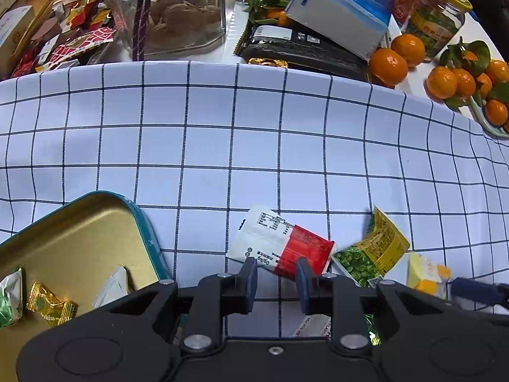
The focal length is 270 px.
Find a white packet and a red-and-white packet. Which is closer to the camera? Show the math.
White packet: at (111, 286), depth ≈ 16.5 cm
Red-and-white packet: at (285, 244), depth ≈ 19.9 cm
Comparison: 16.5 < 19.9
Closer to the camera: white packet
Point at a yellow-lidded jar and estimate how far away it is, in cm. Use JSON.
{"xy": [438, 23], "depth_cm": 23.6}
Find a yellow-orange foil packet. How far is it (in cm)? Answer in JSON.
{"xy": [426, 276], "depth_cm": 20.3}
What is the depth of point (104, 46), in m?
0.212
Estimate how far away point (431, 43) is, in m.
0.271
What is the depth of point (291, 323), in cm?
19.2
